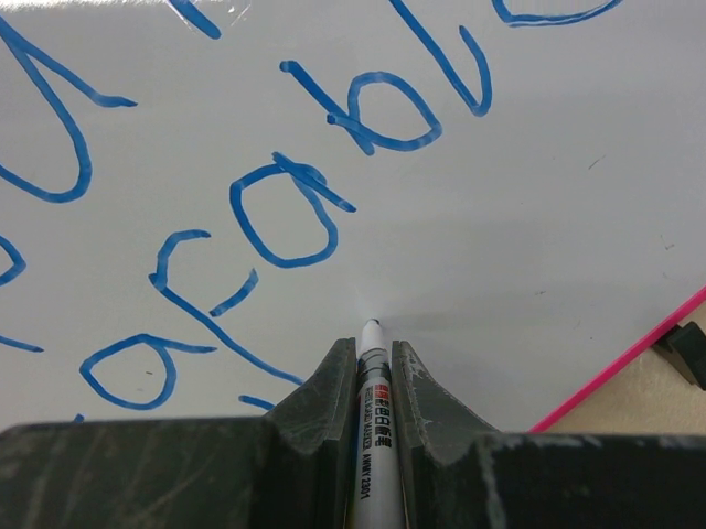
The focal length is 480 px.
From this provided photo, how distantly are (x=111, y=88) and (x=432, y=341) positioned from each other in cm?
13.4

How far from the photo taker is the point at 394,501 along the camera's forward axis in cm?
8.0

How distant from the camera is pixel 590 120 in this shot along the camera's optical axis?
0.157 meters

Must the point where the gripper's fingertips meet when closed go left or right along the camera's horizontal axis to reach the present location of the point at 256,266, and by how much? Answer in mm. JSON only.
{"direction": "left", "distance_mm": 40}

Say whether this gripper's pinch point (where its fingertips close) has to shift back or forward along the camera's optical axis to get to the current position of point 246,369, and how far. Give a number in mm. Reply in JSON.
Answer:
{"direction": "forward", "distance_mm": 30}

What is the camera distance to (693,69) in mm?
155

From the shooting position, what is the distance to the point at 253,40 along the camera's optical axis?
14.1cm

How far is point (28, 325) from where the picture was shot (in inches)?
6.49

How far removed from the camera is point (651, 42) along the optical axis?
0.494ft

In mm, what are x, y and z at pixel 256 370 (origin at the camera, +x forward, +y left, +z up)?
(178, 35, -39)

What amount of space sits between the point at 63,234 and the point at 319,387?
0.106 metres

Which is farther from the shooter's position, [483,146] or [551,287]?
[551,287]

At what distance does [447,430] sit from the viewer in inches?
3.09

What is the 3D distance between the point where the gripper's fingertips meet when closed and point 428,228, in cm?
4.8

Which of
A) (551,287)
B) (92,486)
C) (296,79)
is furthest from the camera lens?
(551,287)

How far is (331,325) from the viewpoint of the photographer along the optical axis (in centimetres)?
17.5

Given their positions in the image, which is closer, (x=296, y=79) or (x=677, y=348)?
(x=296, y=79)

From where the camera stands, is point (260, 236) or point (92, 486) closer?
point (92, 486)

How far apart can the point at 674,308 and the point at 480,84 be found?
125 mm

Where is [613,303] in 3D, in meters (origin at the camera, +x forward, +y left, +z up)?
(0.184, -0.104, -0.016)

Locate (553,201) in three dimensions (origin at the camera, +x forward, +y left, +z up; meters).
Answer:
(0.166, -0.071, 0.023)

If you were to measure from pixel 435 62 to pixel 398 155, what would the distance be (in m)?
0.030

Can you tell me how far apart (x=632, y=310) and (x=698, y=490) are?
0.179 meters

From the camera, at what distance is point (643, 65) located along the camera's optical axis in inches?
6.02

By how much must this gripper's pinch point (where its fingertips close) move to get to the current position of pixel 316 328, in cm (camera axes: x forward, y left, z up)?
(2.7, 2.1, 0.5)

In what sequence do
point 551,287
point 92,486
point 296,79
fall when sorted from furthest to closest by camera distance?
point 551,287
point 296,79
point 92,486
